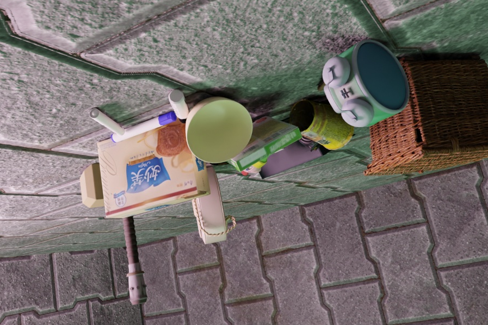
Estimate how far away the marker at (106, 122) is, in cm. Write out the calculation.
Opposite edges: (90, 109), (123, 134)
Physical size parallel to the image plane: about 7.1 cm
Size in the image = sqrt((123 - 90)^2 + (134 - 109)^2) = 41 px
Focal length: about 500 px
Depth = focal length * physical size / size in the image = 500 * 7.1 / 41 = 86.6 cm
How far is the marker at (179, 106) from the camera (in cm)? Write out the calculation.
Opposite edges: (173, 90), (185, 120)
Physical size parallel to the image plane: about 5.6 cm
Size in the image = sqrt((185 - 173)^2 + (120 - 90)^2) = 32 px
Depth = focal length * physical size / size in the image = 500 * 5.6 / 32 = 87.5 cm
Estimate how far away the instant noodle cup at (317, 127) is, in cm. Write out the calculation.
Opposite edges: (291, 108), (351, 138)
Physical size parallel to the image plane: about 13.5 cm
Size in the image = sqrt((351 - 291)^2 + (138 - 108)^2) = 67 px
Depth = focal length * physical size / size in the image = 500 * 13.5 / 67 = 100.7 cm
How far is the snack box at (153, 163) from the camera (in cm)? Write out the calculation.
Opposite edges: (103, 192), (205, 164)
Physical size parallel to the image plane: about 20.3 cm
Size in the image = sqrt((205 - 103)^2 + (192 - 164)^2) = 106 px
Depth = focal length * physical size / size in the image = 500 * 20.3 / 106 = 95.8 cm
